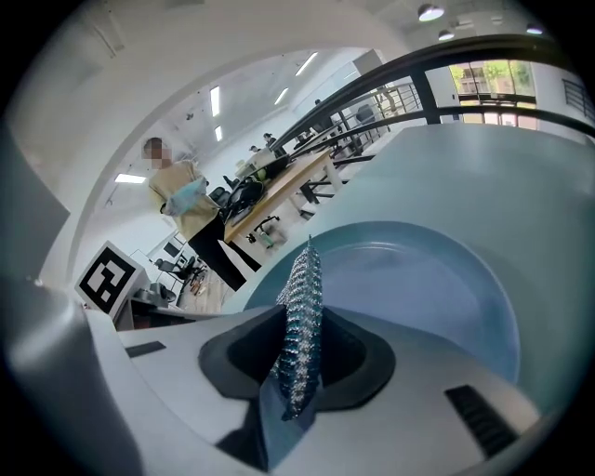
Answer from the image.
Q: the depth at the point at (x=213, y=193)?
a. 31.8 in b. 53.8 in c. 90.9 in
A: c
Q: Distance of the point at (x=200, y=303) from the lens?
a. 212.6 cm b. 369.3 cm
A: a
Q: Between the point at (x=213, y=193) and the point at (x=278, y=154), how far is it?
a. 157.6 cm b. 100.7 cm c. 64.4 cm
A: a
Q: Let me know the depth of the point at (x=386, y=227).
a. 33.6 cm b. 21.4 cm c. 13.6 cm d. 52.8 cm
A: c
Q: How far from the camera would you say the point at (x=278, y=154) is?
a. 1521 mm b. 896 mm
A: a
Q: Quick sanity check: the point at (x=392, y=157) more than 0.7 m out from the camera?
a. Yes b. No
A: b
